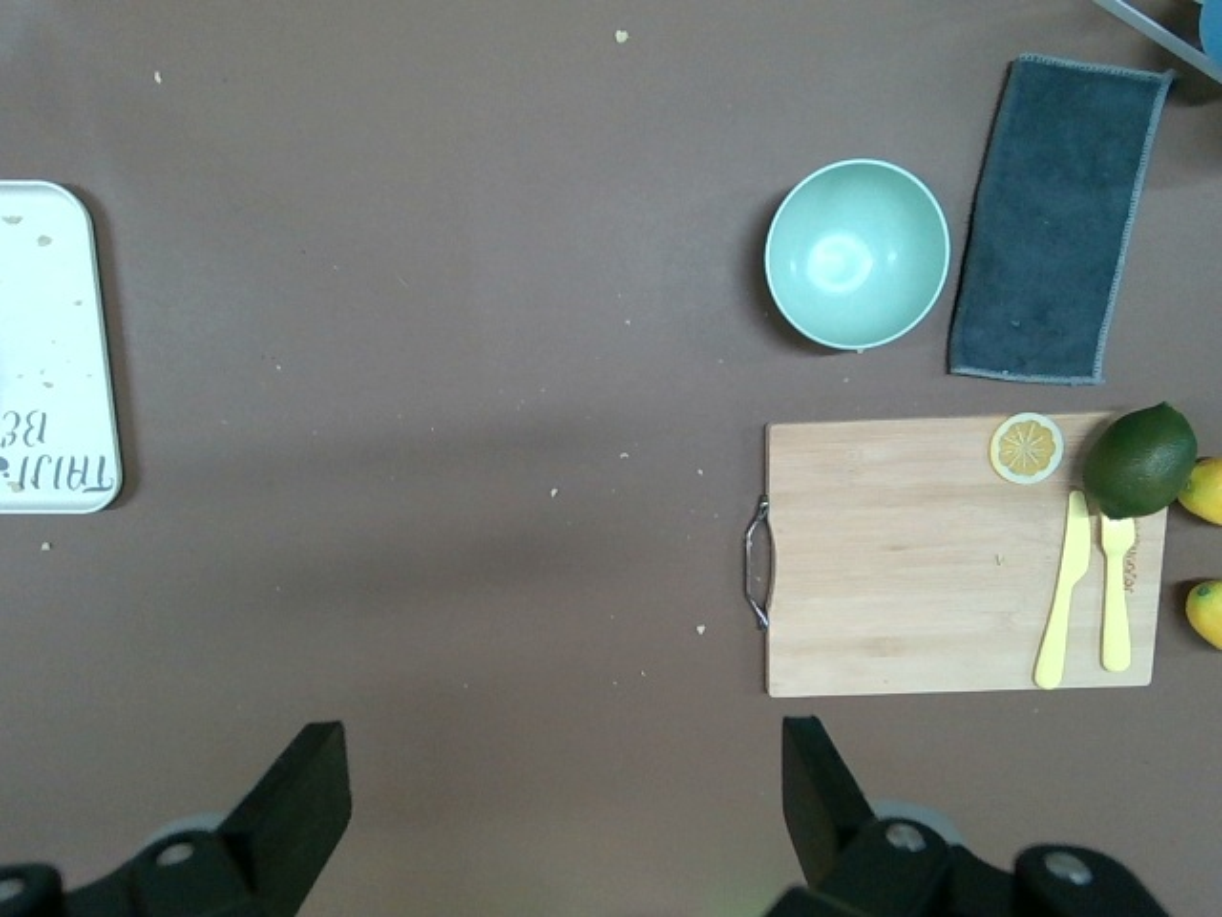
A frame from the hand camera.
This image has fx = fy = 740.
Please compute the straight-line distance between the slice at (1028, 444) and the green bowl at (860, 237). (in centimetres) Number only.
21.6
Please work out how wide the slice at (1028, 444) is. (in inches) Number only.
2.3
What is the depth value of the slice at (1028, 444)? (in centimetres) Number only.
59.1
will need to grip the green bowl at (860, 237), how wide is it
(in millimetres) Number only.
131
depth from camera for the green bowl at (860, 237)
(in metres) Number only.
0.564
